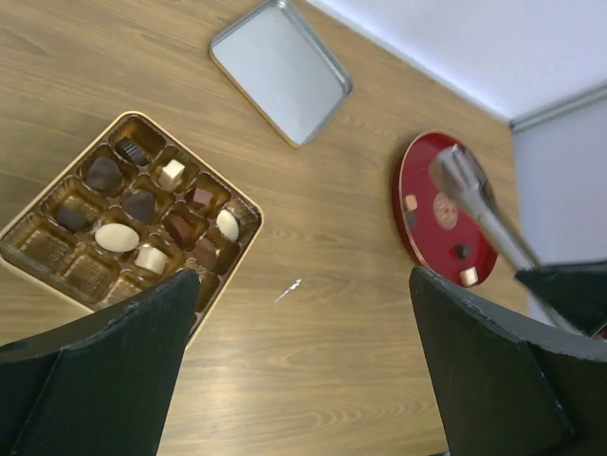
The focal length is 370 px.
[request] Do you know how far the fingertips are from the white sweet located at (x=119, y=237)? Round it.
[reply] Around 28 cm
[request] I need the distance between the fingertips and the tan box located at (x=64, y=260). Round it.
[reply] Around 30 cm
